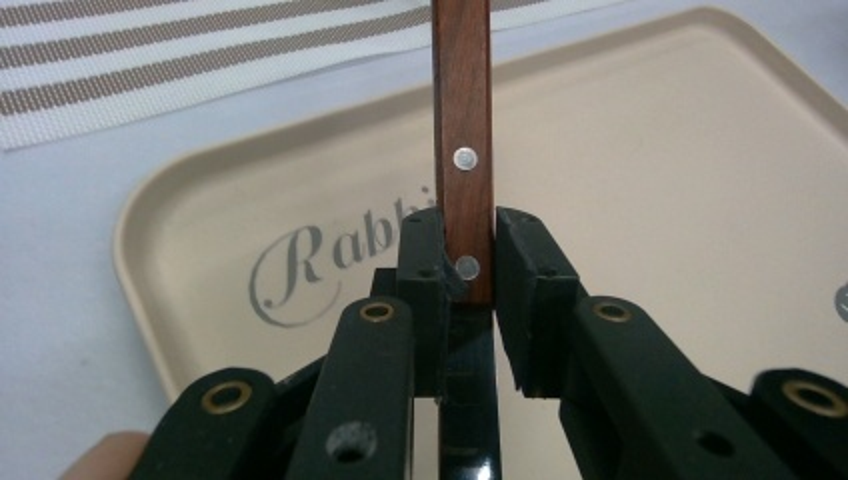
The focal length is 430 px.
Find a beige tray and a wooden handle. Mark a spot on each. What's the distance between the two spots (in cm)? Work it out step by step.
Beige tray: at (673, 135), depth ≈ 22.9 cm
Wooden handle: at (469, 235), depth ≈ 10.3 cm
Gap across the image ≈ 13.4 cm
Depth gap = 22.9 - 10.3 = 12.6 cm
Straight-line distance = sqrt(gap across the image^2 + depth gap^2) = sqrt(13.4^2 + 12.6^2) = 18.4 cm
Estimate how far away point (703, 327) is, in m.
0.18
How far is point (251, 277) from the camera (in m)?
0.14
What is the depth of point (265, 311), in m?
0.14
